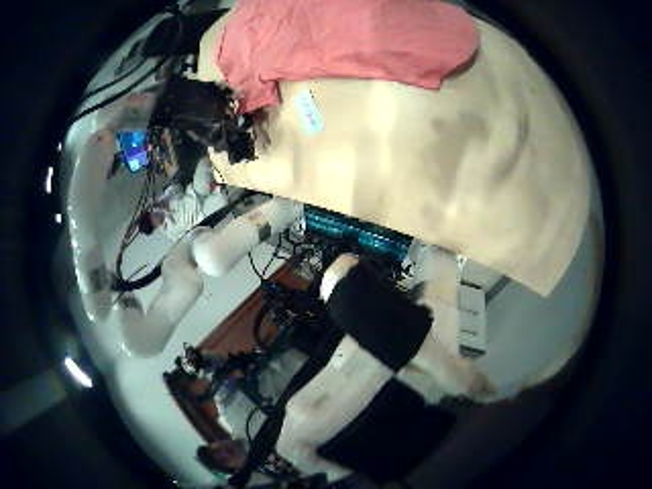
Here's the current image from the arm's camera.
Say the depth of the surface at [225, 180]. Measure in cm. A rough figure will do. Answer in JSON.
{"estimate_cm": 58}
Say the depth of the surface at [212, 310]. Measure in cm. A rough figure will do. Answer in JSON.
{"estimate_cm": 132}
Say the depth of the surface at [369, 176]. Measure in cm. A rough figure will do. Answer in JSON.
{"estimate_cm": 27}
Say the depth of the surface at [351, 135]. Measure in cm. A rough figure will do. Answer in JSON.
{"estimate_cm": 24}
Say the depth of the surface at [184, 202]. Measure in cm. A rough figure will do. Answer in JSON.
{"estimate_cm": 121}
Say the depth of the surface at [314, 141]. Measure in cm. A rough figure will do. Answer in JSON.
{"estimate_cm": 29}
